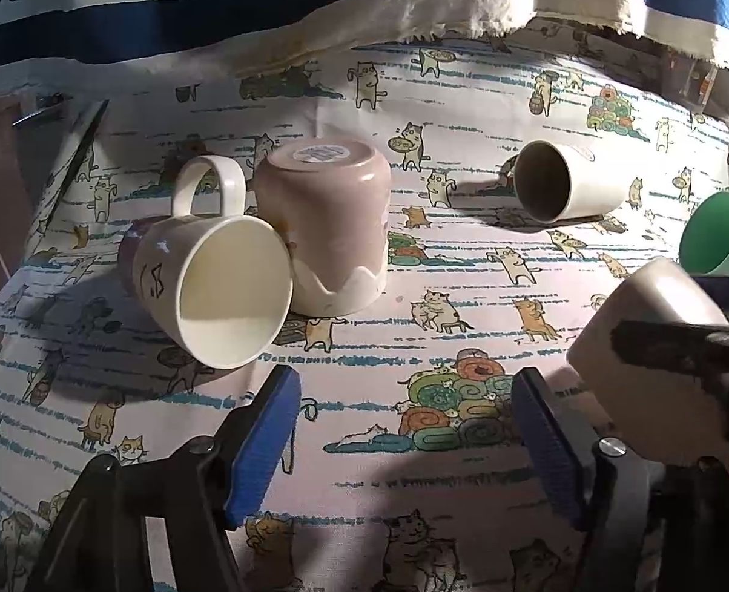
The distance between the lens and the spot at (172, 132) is 34.7 cm.
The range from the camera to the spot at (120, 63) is 23.8 cm.
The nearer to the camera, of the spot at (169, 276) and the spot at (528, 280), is the spot at (169, 276).
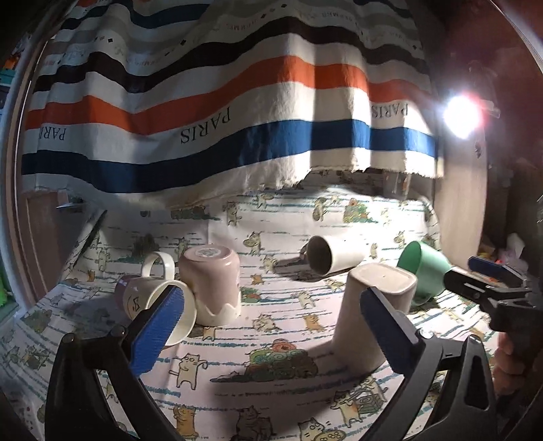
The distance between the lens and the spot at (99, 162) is 29.2 cm.
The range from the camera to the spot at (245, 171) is 33.6 cm.
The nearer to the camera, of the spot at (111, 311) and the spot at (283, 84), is the spot at (111, 311).
